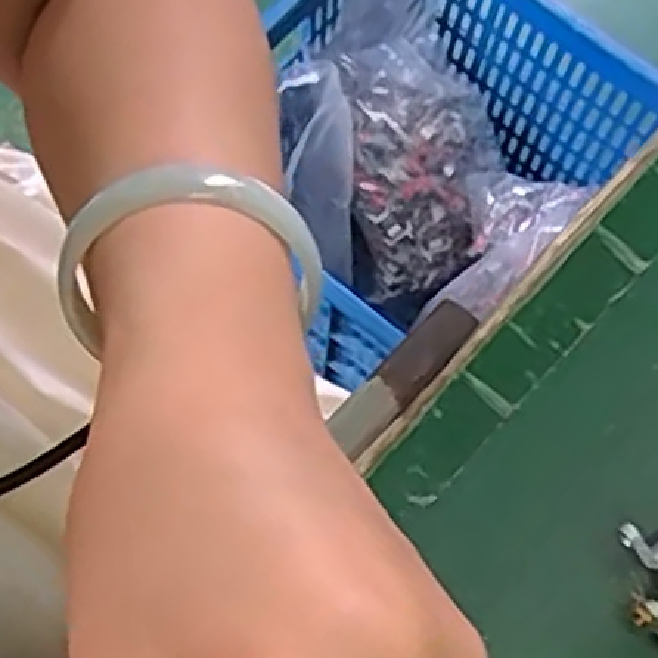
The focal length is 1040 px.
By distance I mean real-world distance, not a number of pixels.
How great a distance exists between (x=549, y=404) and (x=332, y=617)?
10.0cm

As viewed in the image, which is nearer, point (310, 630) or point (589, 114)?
point (310, 630)

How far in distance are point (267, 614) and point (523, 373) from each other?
0.10 metres

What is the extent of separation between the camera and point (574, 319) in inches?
9.41

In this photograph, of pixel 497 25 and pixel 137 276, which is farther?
pixel 497 25

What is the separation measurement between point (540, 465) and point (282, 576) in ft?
0.29

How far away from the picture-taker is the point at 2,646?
40.0 cm

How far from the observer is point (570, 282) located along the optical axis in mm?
243

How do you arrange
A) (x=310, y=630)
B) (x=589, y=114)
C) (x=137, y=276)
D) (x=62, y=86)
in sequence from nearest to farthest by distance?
1. (x=310, y=630)
2. (x=137, y=276)
3. (x=62, y=86)
4. (x=589, y=114)

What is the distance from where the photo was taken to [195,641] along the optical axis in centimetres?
15.4

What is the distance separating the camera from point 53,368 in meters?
0.43

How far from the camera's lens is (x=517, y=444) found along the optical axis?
0.23 meters

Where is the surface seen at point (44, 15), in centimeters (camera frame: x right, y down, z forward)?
(-7.9, -8.7, 29.5)

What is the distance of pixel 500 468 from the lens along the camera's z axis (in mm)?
226

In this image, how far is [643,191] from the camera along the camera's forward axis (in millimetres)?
252

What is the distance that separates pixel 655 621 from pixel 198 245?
0.394ft

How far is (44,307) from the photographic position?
43.9 cm

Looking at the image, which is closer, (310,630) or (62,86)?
(310,630)

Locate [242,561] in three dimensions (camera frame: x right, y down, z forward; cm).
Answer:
(-1.3, 3.6, 15.7)

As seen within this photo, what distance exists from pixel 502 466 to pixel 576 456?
0.054 ft

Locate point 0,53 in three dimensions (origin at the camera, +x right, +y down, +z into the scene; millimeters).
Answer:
(-98, -82, 315)

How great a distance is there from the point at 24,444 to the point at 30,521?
0.03 m

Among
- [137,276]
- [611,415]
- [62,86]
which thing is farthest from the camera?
[62,86]
